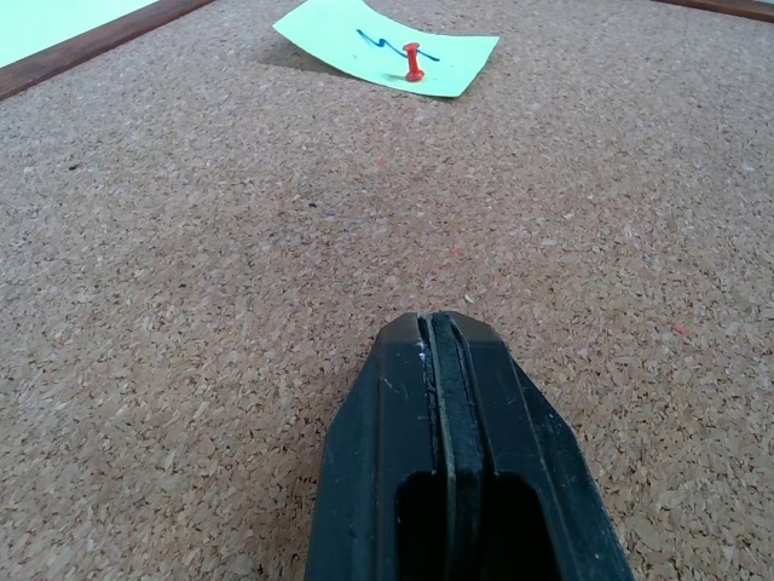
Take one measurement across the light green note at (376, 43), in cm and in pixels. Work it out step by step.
Actual span ≈ 8.3 cm
Opposite edges: (281, 18), (477, 71)
Apparent span = √((477 - 281)² + (71 - 18)²) = 203 px
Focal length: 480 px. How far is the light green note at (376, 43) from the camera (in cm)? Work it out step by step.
Depth = focal length · actual span / apparent span = 480 · 8.3 / 203 = 19.6 cm
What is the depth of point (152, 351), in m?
0.10
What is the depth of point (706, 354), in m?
0.11
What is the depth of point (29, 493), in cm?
8.6
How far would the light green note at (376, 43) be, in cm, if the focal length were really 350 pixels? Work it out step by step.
Depth = focal length · actual span / apparent span = 350 · 8.3 / 203 = 14.3 cm
